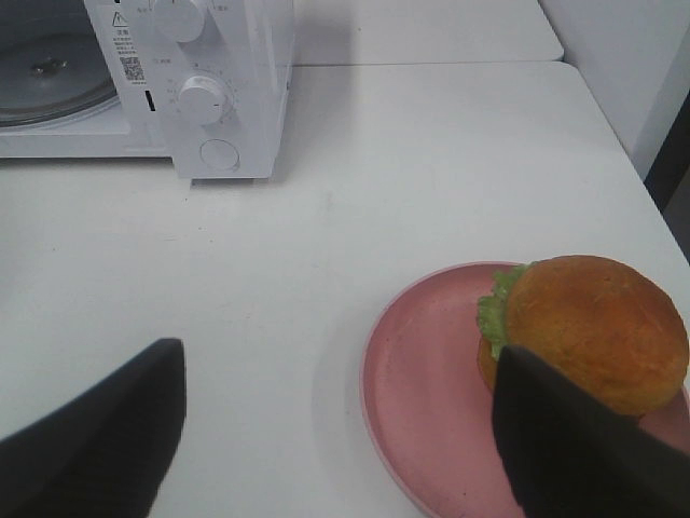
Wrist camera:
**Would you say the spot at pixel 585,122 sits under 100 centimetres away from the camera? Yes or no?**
yes

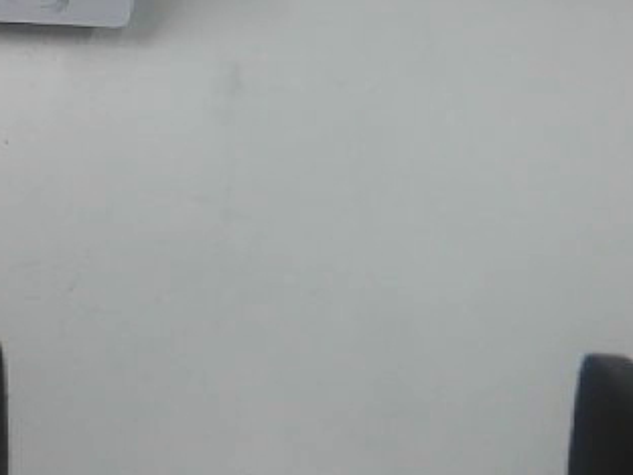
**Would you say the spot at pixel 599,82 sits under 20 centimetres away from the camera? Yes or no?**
no

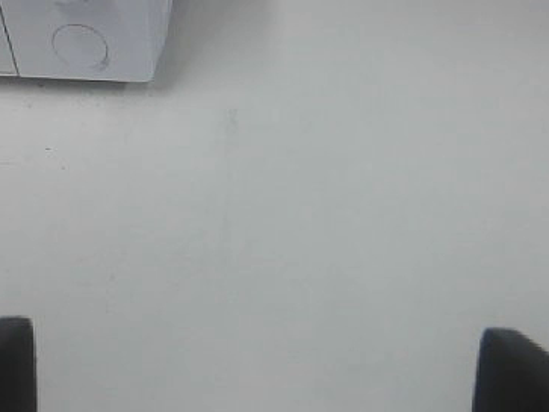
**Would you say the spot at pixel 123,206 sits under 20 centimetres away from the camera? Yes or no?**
no

